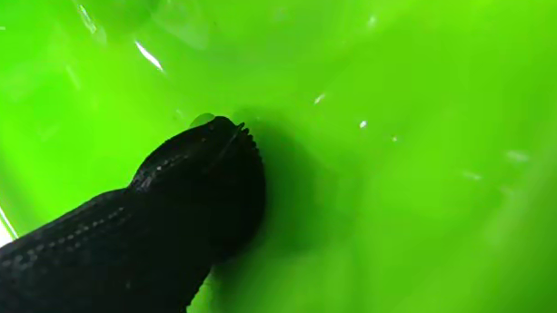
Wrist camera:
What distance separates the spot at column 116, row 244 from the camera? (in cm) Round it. 7
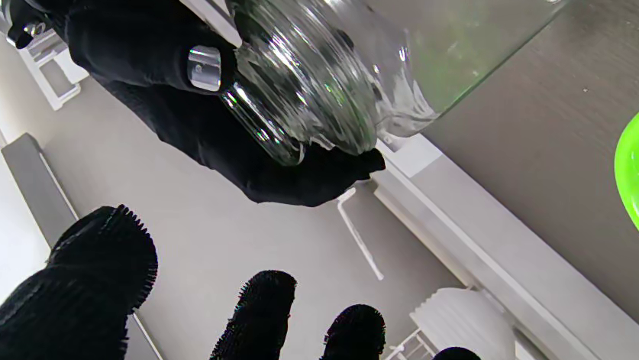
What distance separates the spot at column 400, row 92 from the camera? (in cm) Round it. 18
